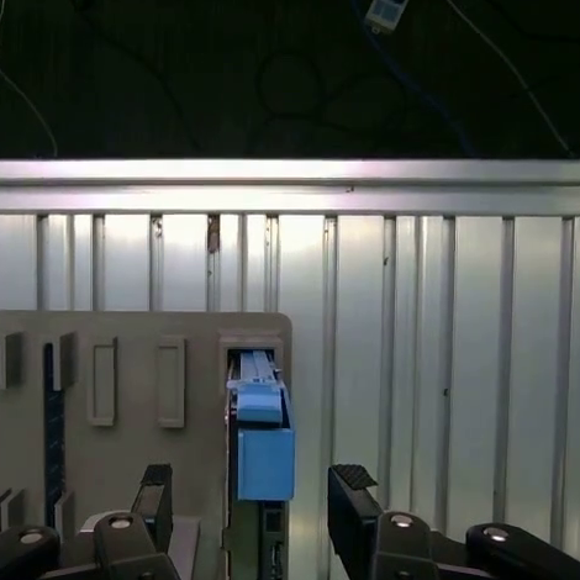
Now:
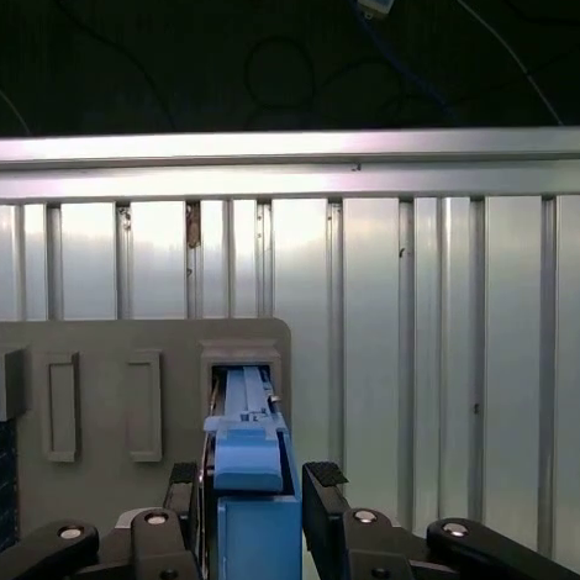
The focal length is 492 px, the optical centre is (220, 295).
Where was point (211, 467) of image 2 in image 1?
[234, 409]
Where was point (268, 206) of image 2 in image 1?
[275, 220]
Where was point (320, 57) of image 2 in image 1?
[329, 69]
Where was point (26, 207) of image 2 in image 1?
[76, 217]
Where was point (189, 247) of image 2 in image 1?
[209, 252]
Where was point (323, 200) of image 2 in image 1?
[321, 216]
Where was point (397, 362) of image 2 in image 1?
[380, 351]
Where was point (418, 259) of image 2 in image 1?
[399, 267]
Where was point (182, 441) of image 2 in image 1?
[200, 411]
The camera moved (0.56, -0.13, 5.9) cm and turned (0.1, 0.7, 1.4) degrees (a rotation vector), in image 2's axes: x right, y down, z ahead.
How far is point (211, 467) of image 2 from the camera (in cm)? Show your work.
In image 1: (234, 409)
Lens distortion: small
With the camera's turn undone = (234, 409) rotated by (-0.1, -0.7, -1.4) degrees = (231, 410)
Parallax in y = 410 − 467 = -57 px
Pixels from centre = 410 − 295 = 115 px
Depth = (focal length × move down − pixels from centre × move ahead) ÷ parallax = (492 × (-0.13) − 115 × 5.9) ÷ (-57) = (-63.96 − 678.5) ÷ (-57) = -742.46 ÷ (-57) = 13.0 cm
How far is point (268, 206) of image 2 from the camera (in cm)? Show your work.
In image 1: (275, 220)
Lens distortion: small
With the camera's turn undone = (275, 220) rotated by (-0.1, -0.7, -1.4) degrees = (267, 220)
Parallax in y = 220 − 206 = 14 px
Pixels from centre = 220 − 295 = -75 px
Depth = (focal length × move down − pixels from centre × move ahead) ÷ parallax = (492 × (-0.13) − (-75) × 5.9) ÷ 14 = (-63.96 − (-442.5)) ÷ 14 = 378.54 ÷ 14 = 27.0 cm
